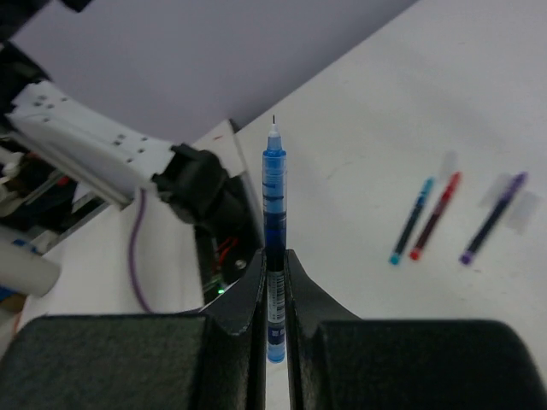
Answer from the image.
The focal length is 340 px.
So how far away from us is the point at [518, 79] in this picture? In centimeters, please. 41.0
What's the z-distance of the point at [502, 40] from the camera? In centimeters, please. 45.9
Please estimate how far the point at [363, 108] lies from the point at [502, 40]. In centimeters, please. 20.3
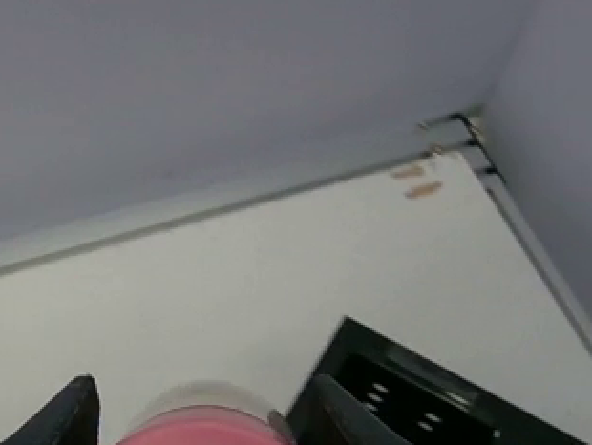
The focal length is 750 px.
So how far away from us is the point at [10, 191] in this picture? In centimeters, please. 50.1
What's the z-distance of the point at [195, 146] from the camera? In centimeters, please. 54.5
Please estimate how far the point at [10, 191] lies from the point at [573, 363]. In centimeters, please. 39.8
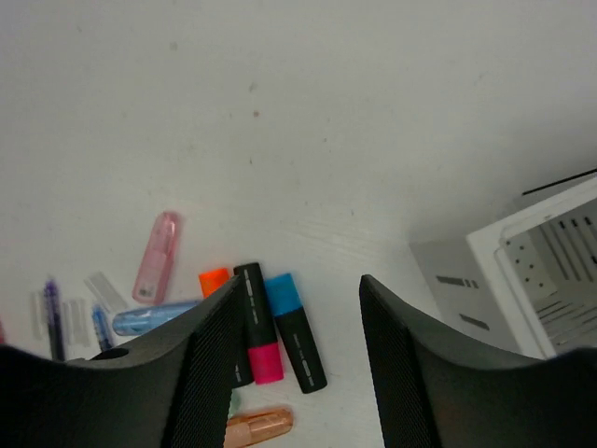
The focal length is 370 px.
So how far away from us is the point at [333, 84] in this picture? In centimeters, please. 35.4
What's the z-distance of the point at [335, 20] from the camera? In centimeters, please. 35.9
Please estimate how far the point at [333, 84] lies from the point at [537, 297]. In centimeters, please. 26.8
